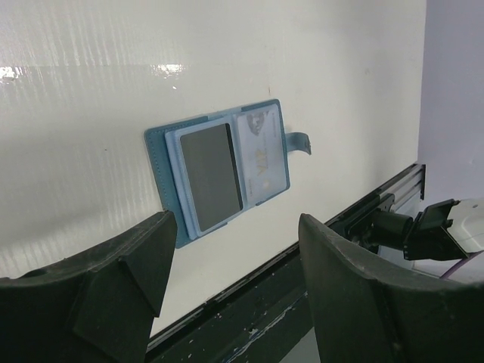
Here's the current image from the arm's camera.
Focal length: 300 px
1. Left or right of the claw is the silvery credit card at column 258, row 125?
The silvery credit card at column 258, row 125? right.
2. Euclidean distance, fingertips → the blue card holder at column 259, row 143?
Around 16.1 cm, I'd say.
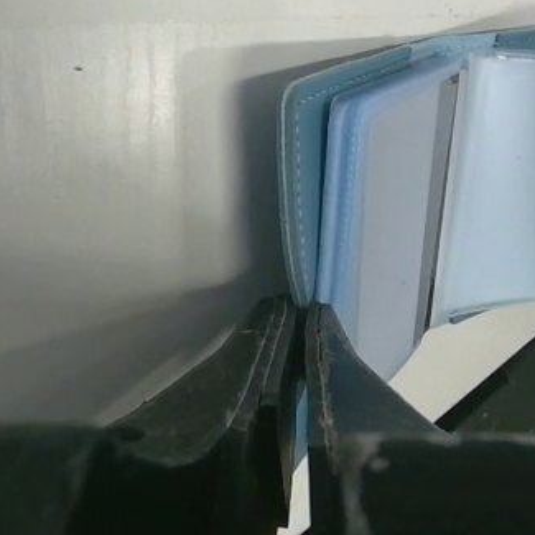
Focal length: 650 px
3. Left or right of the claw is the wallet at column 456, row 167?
The wallet at column 456, row 167? right.
